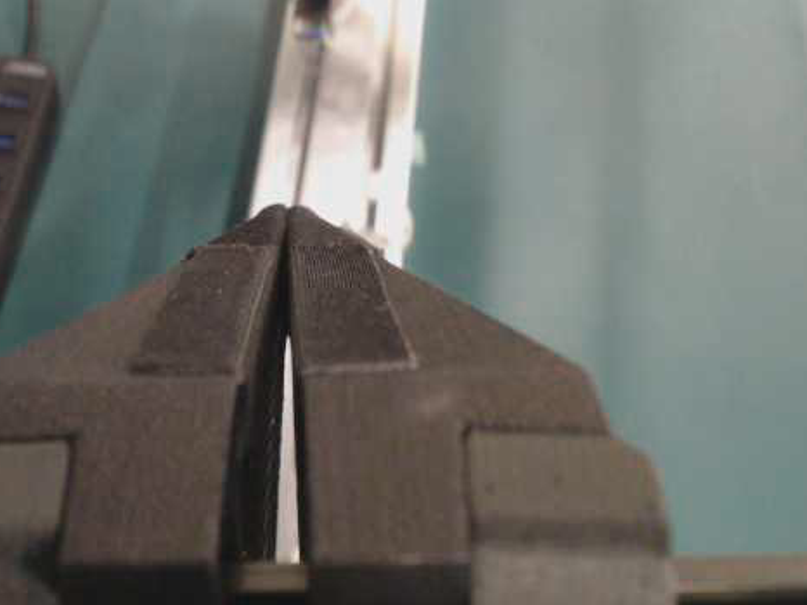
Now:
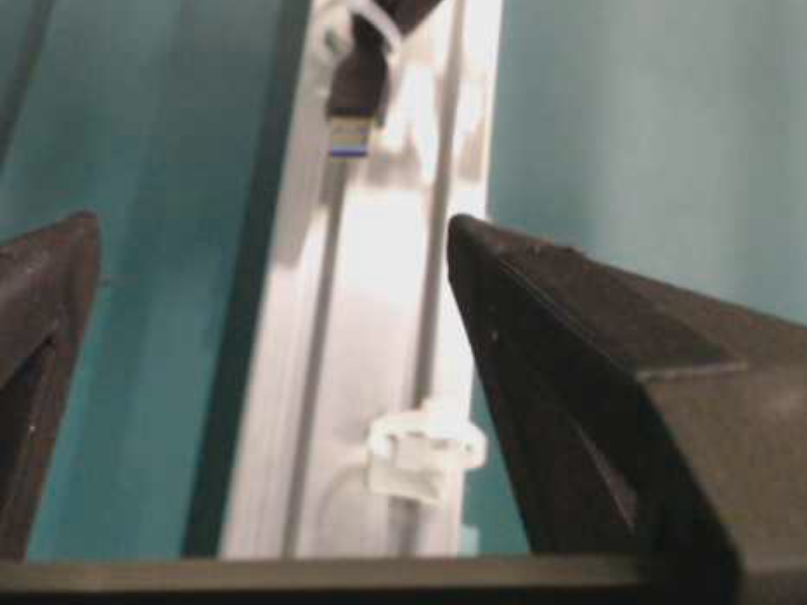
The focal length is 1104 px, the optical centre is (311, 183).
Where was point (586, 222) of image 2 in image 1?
[487, 137]
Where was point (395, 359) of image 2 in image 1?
[350, 204]
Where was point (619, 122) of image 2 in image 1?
[511, 76]
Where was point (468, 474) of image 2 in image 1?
hidden
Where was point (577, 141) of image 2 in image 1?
[481, 87]
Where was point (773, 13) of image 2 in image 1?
[623, 11]
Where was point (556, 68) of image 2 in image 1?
[467, 42]
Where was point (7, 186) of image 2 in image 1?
[77, 105]
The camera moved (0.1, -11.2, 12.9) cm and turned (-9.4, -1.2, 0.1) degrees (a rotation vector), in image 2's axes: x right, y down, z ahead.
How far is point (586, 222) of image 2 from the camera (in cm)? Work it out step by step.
Same point in image 1: (487, 137)
Lens distortion: small
Without the rotation = (487, 137) rotated by (9.4, 1.2, -0.1) degrees = (515, -48)
Shift in y = -48 - 222 = -270 px
Pixels from centre = -48 - 183 = -231 px
Depth = (focal length * move down - pixels from centre * move ahead) / shift = (1104 * (-11.2) - (-231) * 12.9) / (-270) = (-12364.8 - (-2979.9)) / (-270) = -9384.9 / (-270) = 34.8 cm
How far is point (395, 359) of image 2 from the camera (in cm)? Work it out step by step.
Same point in image 1: (350, 204)
Lens distortion: small
Without the rotation = (350, 204) rotated by (9.4, 1.2, -0.1) degrees = (374, 22)
Shift in y = 22 - 359 = -337 px
Pixels from centre = 22 - 183 = -161 px
Depth = (focal length * move down - pixels from centre * move ahead) / shift = (1104 * (-11.2) - (-161) * 12.9) / (-337) = (-12364.8 - (-2076.9)) / (-337) = -10287.9 / (-337) = 30.5 cm
